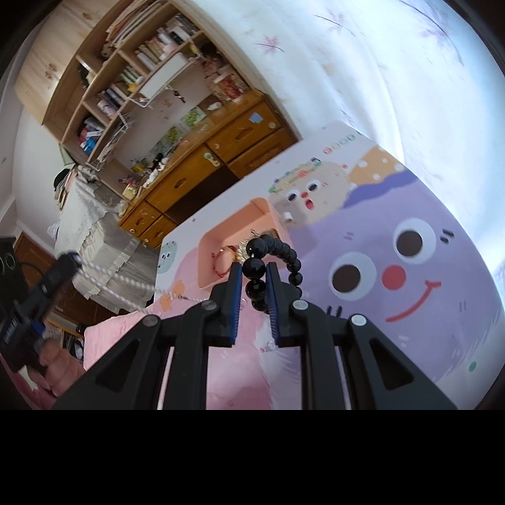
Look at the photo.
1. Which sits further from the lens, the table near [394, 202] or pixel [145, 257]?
pixel [145, 257]
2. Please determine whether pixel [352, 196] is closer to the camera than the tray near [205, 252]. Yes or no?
yes
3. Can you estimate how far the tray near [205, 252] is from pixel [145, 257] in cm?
114.3 cm
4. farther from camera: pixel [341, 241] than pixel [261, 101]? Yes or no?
no
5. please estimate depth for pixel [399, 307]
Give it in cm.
16.0 cm
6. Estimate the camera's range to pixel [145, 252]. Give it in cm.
127.1 cm
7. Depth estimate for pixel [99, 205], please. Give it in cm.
105.8 cm
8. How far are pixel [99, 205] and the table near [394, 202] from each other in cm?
154.7 cm
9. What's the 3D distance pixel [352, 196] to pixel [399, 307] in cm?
19.1 cm
